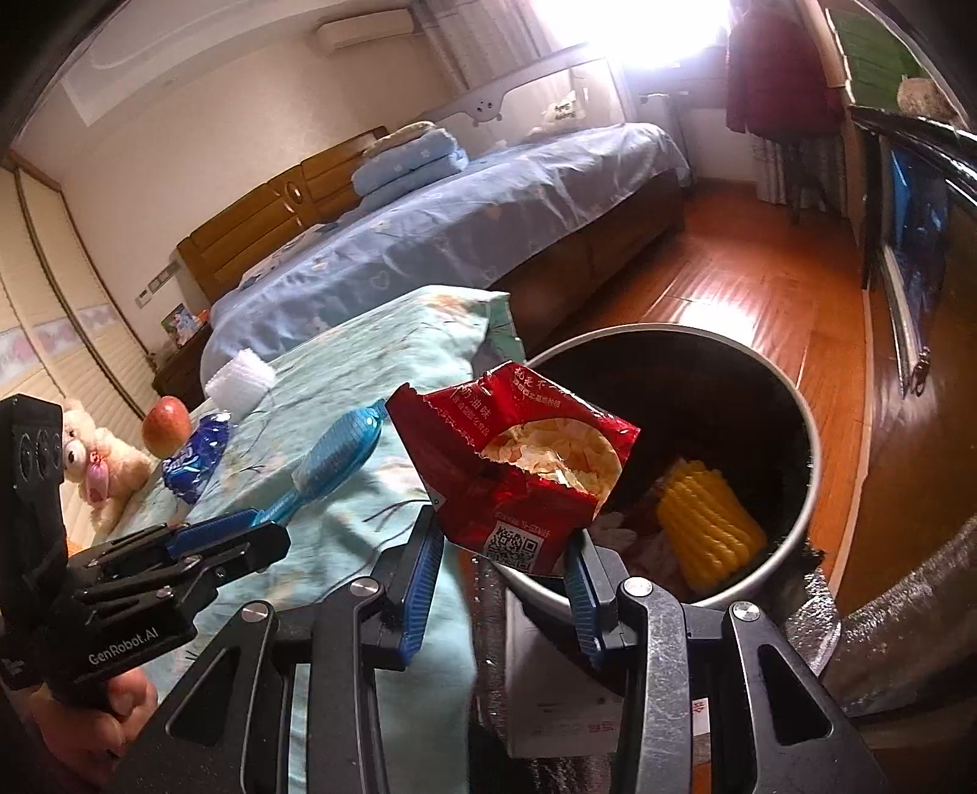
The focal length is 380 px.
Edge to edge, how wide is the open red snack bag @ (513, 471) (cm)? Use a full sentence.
Edge to edge, the open red snack bag @ (513, 471) spans 7 centimeters.

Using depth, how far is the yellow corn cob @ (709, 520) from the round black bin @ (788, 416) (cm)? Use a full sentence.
The actual distance between the yellow corn cob @ (709, 520) and the round black bin @ (788, 416) is close to 8 centimeters.

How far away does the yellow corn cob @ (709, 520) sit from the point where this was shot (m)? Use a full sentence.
The z-distance from the camera to the yellow corn cob @ (709, 520) is 0.18 meters.

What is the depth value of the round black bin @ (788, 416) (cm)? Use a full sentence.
Measured from the camera, the round black bin @ (788, 416) is 17 centimeters away.

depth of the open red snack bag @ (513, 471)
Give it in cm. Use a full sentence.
The distance from the camera to the open red snack bag @ (513, 471) is 10 centimeters.

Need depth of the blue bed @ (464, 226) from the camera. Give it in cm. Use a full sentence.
Relative to the camera, the blue bed @ (464, 226) sits at a depth of 72 centimeters.

